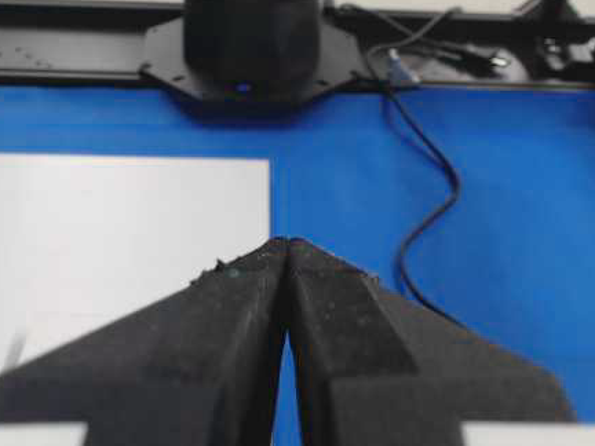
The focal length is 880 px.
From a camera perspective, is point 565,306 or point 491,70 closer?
point 565,306

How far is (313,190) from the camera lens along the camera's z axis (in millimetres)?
688

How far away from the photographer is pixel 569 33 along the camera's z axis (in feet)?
3.215

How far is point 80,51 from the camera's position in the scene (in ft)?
2.878

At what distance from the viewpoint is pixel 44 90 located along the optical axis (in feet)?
2.640

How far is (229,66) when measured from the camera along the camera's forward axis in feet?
2.586

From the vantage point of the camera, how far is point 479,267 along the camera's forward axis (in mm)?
619

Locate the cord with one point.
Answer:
[453, 190]

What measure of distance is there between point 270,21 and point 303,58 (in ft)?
0.192

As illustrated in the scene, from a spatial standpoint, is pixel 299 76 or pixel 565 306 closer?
pixel 565 306

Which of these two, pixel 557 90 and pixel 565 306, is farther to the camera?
pixel 557 90

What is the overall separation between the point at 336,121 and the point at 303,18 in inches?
3.77

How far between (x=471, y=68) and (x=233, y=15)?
0.889ft

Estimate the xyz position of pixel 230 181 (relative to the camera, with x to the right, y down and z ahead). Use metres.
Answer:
(-0.053, -0.033, 0.690)

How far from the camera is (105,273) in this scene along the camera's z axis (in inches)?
23.02

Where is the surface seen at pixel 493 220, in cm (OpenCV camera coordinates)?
(14.9, -0.2, 67.1)

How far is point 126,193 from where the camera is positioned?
668mm

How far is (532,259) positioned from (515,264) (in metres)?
0.015
